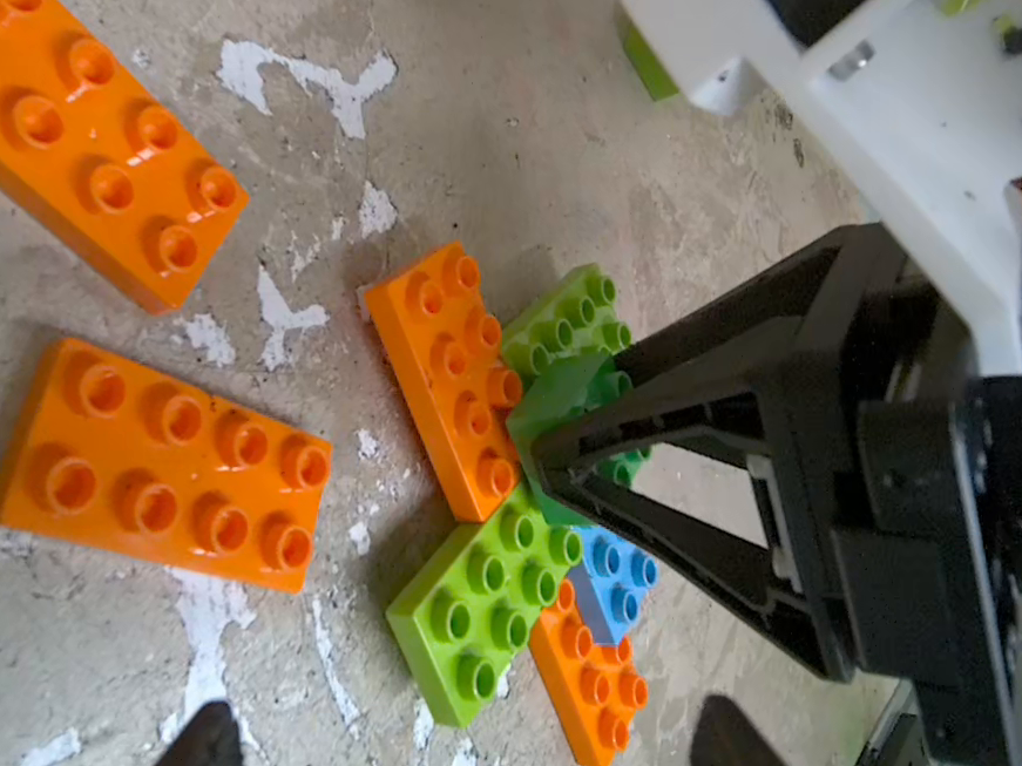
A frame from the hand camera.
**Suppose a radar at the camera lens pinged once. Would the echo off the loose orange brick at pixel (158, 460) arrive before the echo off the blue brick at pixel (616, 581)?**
yes

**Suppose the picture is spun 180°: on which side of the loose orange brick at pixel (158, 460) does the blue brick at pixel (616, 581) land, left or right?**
left

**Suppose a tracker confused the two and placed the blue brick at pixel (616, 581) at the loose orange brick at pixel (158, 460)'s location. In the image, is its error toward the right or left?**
left

